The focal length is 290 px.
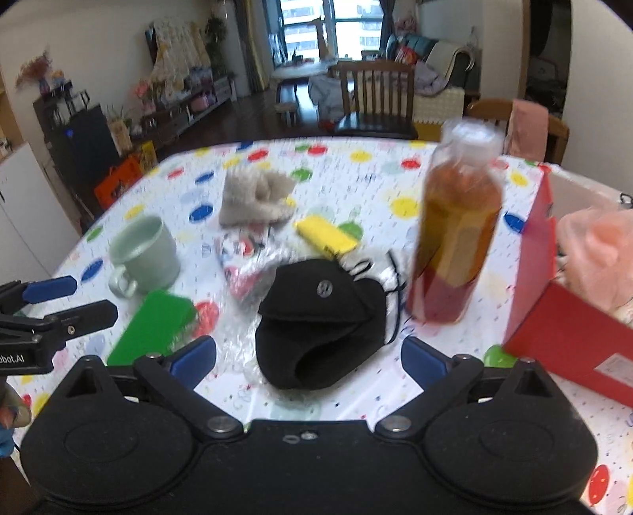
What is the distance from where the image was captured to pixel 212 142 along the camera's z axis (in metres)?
2.729

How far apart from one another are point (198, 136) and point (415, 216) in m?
3.290

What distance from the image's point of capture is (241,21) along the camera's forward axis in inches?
126.94

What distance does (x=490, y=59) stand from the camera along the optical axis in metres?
1.274

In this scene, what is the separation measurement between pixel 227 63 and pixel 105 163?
2.911 m

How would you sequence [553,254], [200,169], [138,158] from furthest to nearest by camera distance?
1. [138,158]
2. [200,169]
3. [553,254]

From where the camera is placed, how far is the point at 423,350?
105 millimetres

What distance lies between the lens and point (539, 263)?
21.0 centimetres

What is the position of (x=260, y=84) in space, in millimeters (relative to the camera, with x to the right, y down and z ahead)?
(-827, -2952, 3960)

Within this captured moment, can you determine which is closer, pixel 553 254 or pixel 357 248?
pixel 553 254

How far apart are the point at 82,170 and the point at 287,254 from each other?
227.0 centimetres

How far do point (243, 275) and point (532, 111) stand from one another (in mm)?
1081

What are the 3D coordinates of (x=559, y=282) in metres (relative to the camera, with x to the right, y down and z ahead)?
(0.178, 0.009, 0.156)

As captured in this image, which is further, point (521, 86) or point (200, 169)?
point (521, 86)

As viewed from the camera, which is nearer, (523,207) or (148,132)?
(523,207)

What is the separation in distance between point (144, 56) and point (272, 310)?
3654 mm

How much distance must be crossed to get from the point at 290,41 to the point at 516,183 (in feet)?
15.864

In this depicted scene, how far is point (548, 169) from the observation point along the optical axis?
455 mm

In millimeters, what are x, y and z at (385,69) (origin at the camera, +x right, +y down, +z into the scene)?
(426, -1174, 1397)

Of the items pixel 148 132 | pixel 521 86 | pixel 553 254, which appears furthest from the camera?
pixel 148 132

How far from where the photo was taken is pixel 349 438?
0.173 feet

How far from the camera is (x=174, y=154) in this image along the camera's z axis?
2633 mm

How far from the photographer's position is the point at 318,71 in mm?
2737
